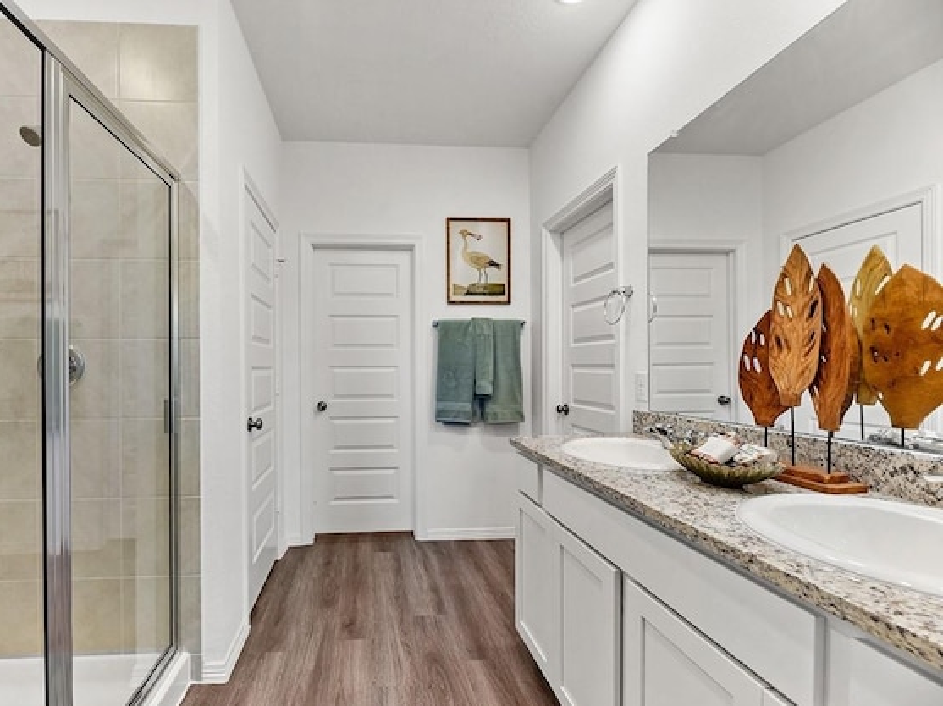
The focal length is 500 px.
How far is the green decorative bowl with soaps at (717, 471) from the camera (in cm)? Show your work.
Endpoints: (670, 453), (780, 472)
Physical size ≈ 25.5 cm
Size in the image = √((780 − 670)² + (472 − 453)²) = 112 px
Depth = focal length × physical size / size in the image = 500 × 25.5 / 112 = 113.8 cm
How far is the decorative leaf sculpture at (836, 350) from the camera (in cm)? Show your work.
Endpoints: (837, 277), (827, 433)
Physical size ≈ 35.6 cm
Size in the image = √((837 − 827)² + (433 − 277)²) = 156 px
Depth = focal length × physical size / size in the image = 500 × 35.6 / 156 = 114.1 cm
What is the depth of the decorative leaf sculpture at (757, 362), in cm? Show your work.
Endpoints: (755, 324), (772, 426)
Physical size ≈ 29.3 cm
Size in the image = √((772 − 755)² + (426 − 324)²) = 103 px
Depth = focal length × physical size / size in the image = 500 × 29.3 / 103 = 142.2 cm
